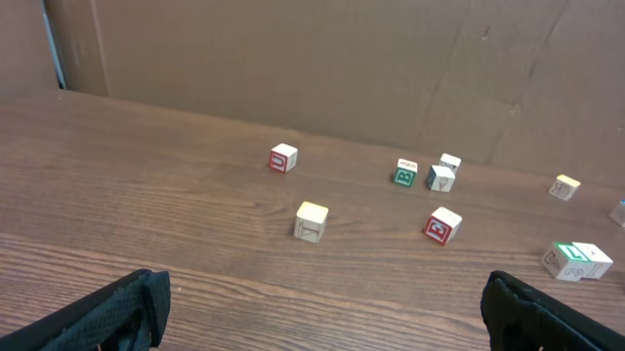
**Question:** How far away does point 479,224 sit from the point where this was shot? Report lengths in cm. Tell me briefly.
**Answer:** Somewhere near 43.9 cm.

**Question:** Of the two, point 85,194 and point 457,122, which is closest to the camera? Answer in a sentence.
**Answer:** That's point 85,194.

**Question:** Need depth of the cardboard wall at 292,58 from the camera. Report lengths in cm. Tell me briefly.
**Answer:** Looks like 58.0 cm.

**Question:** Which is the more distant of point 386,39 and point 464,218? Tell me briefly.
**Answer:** point 386,39

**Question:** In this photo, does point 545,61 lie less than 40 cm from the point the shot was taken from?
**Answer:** no

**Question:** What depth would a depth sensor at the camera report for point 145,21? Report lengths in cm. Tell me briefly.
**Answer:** Somewhere near 59.2 cm.

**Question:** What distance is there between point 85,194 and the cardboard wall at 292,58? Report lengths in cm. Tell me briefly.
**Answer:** roughly 39.1 cm

